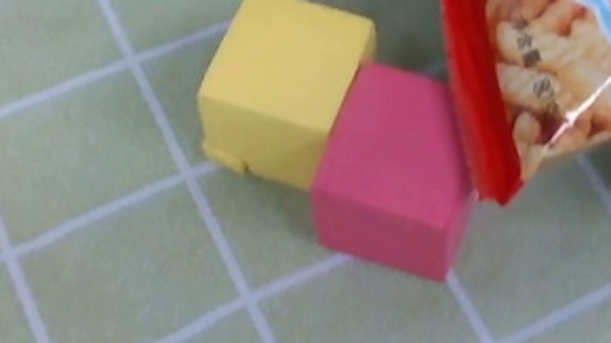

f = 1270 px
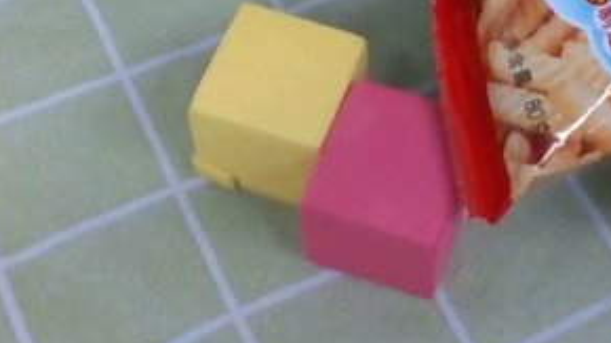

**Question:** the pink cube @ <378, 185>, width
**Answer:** 3.8 centimeters.

